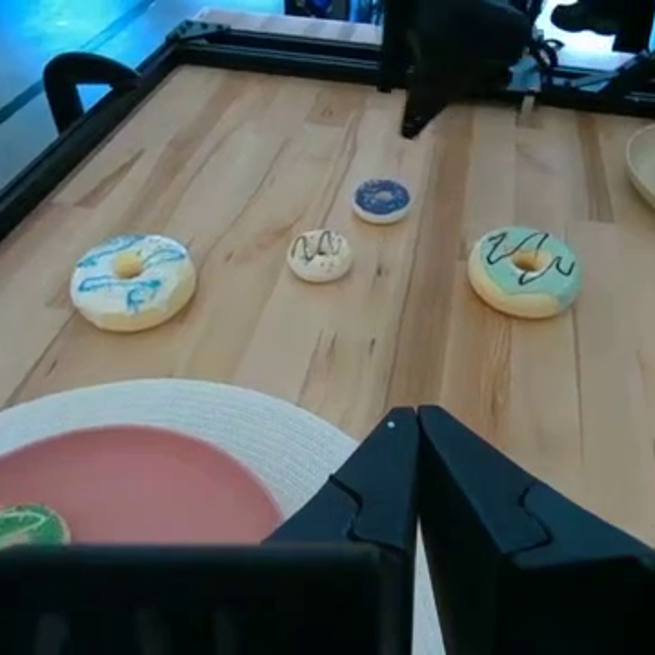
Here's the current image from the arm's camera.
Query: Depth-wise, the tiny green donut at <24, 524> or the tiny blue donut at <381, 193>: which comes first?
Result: tiny green donut
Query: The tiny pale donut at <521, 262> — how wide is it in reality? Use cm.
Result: 7.8
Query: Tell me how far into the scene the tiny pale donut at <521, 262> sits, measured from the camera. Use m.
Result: 0.433
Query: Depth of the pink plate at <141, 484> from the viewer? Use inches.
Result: 11.9
